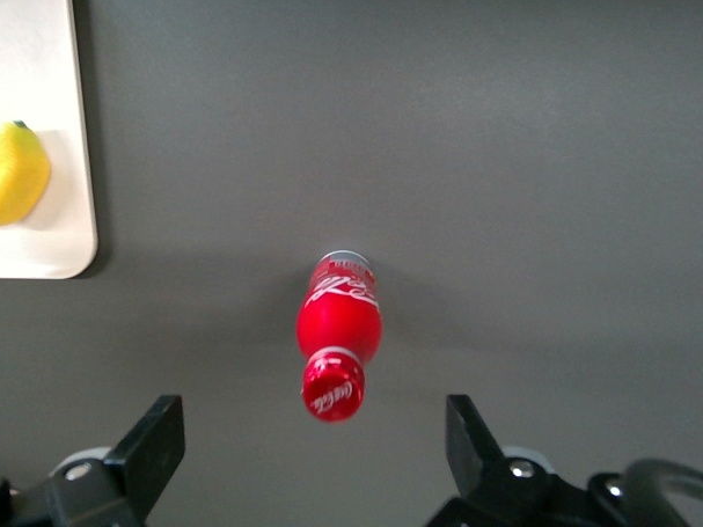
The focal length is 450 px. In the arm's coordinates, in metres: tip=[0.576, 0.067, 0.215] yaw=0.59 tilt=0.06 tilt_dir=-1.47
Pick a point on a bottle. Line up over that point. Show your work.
Bottle: at (337, 341)
Going straight down, the gripper lands at: (322, 331)
Gap right in the picture ≈ 0.007 m
Gap up in the picture ≈ -0.004 m
Picture right, in the arm's axes = (cos(yaw), sin(yaw)) = (cos(0.59), sin(0.59)) = (0.831, 0.556)
Picture up, in the arm's axes = (-sin(yaw), cos(yaw)) = (-0.556, 0.831)
Move = gap right · picture right + gap up · picture up = 0.007 · (0.831, 0.556) + (-0.004) · (-0.556, 0.831) = (0.008, 0.001) m
Goal = tip + move = (0.576, 0.067) + (0.008, 0.001) = (0.584, 0.068) m
Length of the move = √(0.008² + 0.001²) = 0.008 m
Lined up to begin with (within 0.02 m)? 0.008 < 0.02, so yes
